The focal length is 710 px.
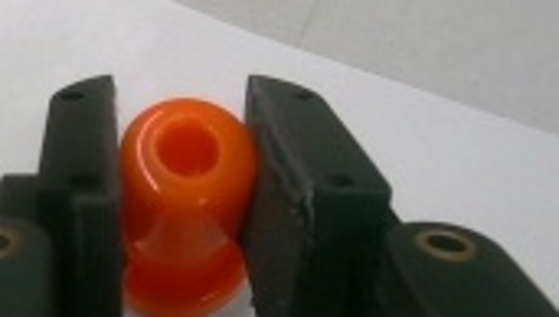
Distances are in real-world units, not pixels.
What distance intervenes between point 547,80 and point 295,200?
8.7 cm

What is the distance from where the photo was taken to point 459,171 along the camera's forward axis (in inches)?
5.31

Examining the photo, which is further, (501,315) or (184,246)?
(184,246)

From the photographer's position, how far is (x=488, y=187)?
134 mm

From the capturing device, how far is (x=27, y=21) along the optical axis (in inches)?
5.36

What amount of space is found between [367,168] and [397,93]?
6.1 cm

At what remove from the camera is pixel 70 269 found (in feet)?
0.239

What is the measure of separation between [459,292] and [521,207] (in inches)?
2.67

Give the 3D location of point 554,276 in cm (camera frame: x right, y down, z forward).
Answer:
(4.4, 2.0, 12.7)

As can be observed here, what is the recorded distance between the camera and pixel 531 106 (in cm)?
14.6

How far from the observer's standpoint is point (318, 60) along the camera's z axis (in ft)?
0.472

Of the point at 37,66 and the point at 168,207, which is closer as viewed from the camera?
the point at 168,207

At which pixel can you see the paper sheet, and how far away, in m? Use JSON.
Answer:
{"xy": [485, 210], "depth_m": 0.131}

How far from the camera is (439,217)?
0.423ft

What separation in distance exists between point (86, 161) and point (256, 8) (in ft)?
0.256

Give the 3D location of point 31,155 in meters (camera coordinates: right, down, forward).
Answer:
(-0.044, -0.001, 0.120)

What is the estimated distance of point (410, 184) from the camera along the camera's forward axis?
13.2 cm

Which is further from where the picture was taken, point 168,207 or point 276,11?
point 276,11
